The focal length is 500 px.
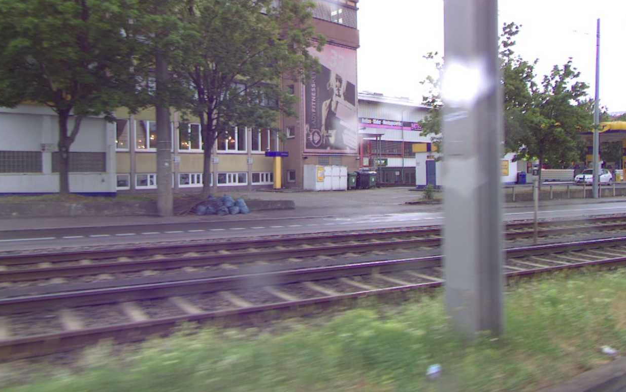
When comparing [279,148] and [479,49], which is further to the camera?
[279,148]

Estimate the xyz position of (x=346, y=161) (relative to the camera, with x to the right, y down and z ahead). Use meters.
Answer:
(2.67, -2.77, 42.03)

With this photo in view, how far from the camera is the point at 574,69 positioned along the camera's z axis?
111 ft

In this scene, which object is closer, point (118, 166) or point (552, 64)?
point (118, 166)

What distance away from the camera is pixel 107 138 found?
2475cm

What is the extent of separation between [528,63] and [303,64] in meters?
15.2

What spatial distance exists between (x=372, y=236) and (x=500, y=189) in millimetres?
7909

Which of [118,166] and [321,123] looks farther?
[321,123]

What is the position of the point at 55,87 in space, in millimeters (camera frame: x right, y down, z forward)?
(-9988, -4044, 18281)

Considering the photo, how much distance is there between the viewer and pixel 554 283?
5983mm

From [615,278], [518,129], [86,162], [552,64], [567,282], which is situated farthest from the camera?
[552,64]

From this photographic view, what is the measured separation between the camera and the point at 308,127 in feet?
126

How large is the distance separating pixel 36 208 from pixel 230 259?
1207 centimetres

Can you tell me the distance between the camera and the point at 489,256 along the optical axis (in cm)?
434

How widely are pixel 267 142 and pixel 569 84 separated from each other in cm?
2051

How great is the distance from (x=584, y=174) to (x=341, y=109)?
2194cm

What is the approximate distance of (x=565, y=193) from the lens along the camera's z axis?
36098mm

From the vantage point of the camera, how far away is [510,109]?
27.5 meters

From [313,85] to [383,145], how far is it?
24.2 meters

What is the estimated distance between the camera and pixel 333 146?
40678 mm

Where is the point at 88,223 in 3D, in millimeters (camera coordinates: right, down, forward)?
(-7414, 875, 15869)

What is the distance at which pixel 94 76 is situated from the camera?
58.9 feet

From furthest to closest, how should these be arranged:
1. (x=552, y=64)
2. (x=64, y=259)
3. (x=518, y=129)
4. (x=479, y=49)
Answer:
(x=552, y=64)
(x=518, y=129)
(x=64, y=259)
(x=479, y=49)
